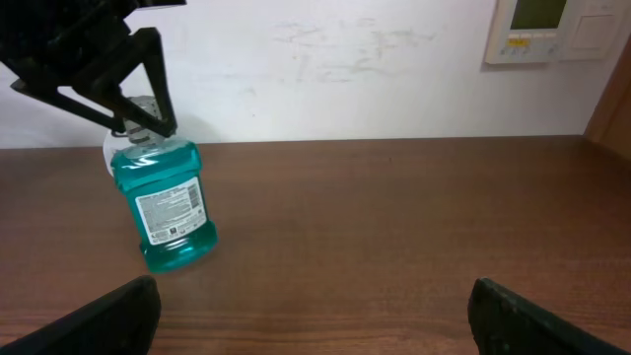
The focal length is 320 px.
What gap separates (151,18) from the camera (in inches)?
20.55

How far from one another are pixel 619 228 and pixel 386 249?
0.295 m

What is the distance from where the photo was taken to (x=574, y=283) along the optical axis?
314 millimetres

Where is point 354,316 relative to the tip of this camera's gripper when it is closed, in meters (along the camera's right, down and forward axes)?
(0.038, 0.090, 0.190)

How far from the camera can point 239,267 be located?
1.114 feet

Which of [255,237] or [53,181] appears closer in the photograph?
[255,237]

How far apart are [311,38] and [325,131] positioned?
0.567 ft

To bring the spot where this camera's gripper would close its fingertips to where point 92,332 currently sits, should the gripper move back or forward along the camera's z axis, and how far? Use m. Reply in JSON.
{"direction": "back", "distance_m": 0.028}

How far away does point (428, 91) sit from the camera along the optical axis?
1.953 ft

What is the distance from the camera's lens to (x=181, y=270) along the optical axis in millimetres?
336

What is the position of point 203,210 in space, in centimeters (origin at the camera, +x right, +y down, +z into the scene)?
(-11.3, 3.6, 33.2)

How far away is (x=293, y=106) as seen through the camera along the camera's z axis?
604 mm

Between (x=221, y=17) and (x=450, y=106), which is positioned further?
(x=450, y=106)

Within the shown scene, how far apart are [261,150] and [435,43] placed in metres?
0.361

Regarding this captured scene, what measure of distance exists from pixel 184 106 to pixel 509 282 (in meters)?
0.571

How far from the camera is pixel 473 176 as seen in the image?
50.6 centimetres

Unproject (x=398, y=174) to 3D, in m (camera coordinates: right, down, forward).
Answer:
(0.139, -0.004, 0.515)

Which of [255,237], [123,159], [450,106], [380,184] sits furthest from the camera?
[450,106]

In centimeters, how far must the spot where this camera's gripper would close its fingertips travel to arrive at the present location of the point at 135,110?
19.9

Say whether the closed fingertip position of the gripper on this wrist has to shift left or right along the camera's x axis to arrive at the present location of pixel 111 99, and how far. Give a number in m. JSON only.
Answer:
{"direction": "left", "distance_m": 0.129}

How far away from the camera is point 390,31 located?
0.541 metres

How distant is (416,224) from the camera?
400mm

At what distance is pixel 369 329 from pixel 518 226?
0.250 metres

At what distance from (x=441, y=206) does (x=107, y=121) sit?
0.395 metres

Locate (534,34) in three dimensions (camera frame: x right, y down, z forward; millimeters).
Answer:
(381, -244, 542)

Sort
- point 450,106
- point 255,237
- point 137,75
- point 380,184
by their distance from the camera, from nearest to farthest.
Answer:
1. point 255,237
2. point 380,184
3. point 137,75
4. point 450,106
